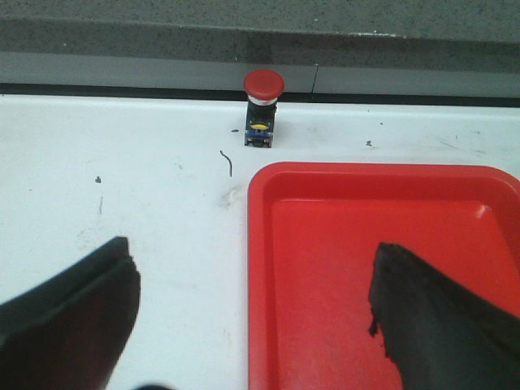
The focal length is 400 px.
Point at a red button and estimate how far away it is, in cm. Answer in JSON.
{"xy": [262, 83], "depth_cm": 37.0}
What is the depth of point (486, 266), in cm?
35.3
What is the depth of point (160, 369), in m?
0.29
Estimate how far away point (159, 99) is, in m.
0.46
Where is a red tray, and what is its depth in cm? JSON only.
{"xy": [320, 217], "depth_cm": 37.4}
